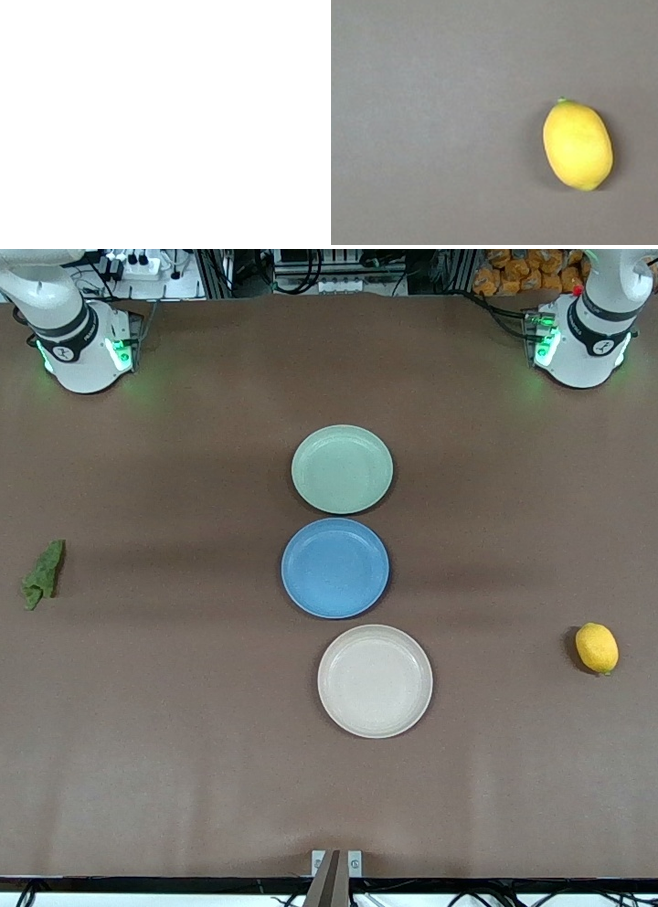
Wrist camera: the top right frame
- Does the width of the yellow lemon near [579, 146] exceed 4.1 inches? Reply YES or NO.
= NO
